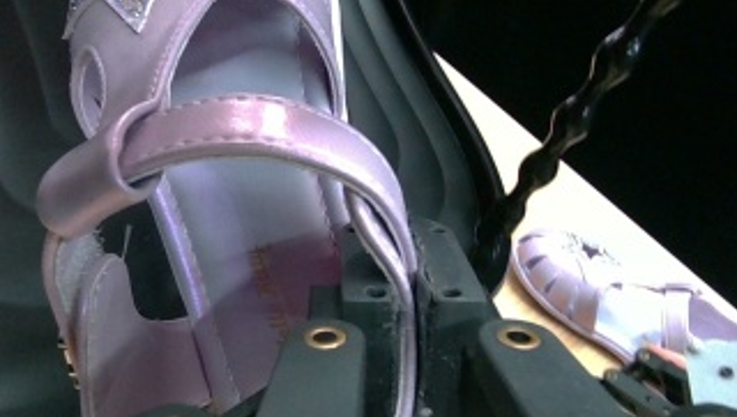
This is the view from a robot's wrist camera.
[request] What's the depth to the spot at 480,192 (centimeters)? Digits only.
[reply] 26
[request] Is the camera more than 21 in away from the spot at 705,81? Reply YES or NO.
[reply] YES
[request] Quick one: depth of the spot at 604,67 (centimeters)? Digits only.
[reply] 20
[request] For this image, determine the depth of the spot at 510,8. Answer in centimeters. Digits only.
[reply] 151
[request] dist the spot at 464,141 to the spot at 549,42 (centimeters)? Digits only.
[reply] 136
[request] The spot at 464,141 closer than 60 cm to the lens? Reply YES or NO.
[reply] YES
